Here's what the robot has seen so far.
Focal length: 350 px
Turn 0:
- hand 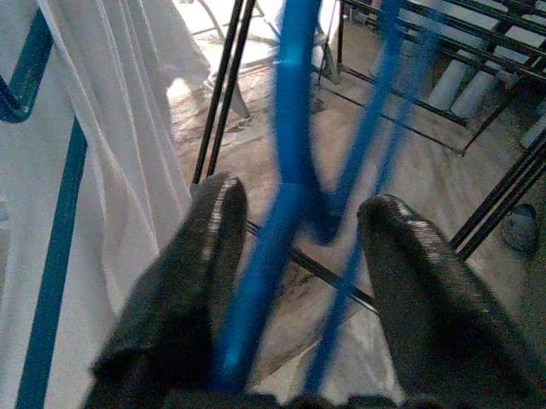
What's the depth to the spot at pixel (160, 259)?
7 cm
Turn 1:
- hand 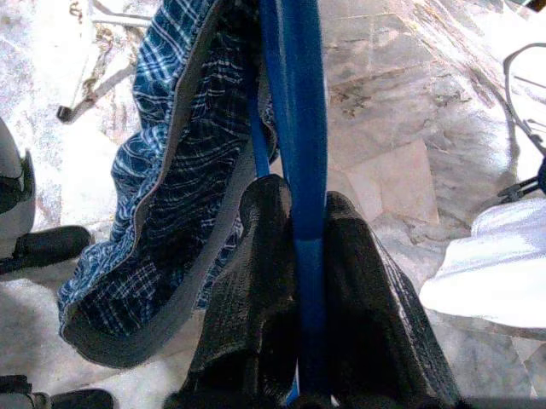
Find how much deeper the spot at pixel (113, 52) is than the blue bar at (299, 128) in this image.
85 cm
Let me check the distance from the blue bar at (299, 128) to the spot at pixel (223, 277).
3 cm
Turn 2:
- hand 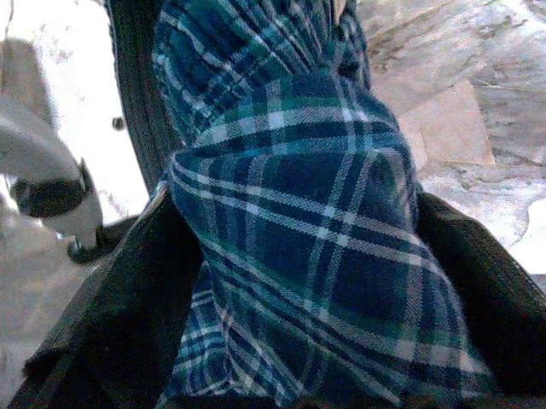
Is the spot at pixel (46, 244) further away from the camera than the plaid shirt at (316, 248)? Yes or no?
Yes
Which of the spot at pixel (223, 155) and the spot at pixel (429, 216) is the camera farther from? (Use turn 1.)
The spot at pixel (429, 216)
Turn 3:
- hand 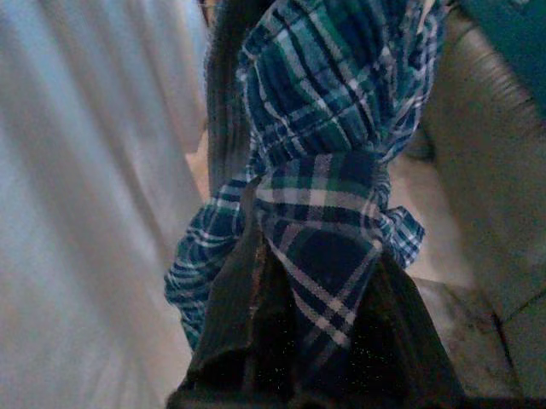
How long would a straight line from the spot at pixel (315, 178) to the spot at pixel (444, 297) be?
73 cm
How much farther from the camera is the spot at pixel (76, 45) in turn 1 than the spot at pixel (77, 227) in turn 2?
33 cm
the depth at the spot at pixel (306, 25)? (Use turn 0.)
7 cm
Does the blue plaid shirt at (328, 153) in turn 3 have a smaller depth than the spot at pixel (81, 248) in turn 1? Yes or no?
Yes
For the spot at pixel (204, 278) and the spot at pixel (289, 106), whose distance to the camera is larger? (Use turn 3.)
The spot at pixel (204, 278)
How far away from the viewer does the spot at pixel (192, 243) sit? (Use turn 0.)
7 cm
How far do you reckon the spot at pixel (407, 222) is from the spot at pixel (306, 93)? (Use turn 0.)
4 cm
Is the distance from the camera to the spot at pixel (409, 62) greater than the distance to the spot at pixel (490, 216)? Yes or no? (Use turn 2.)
Yes
